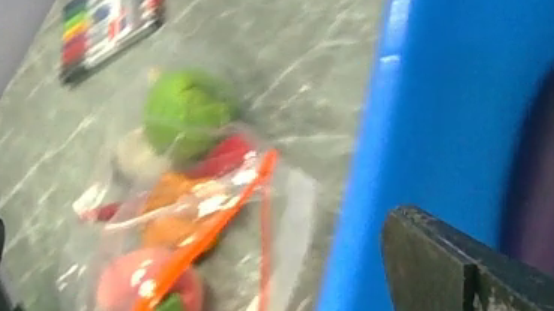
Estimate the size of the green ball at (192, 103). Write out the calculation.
True size ≈ 6.6 cm
Endpoints: (167, 155), (207, 74)
Size in pixels = √((207 - 167)² + (155 - 74)²) = 90 px
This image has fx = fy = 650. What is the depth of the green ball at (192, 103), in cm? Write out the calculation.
Distance from the camera = focal length × true size / size in pixels = 650 × 6.6 / 90 = 47.7 cm
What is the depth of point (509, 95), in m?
0.321
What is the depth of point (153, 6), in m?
0.611
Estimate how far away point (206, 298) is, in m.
0.472
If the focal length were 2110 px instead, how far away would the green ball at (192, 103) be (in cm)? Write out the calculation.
Distance from the camera = focal length × true size / size in pixels = 2110 × 6.6 / 90 = 154.7 cm
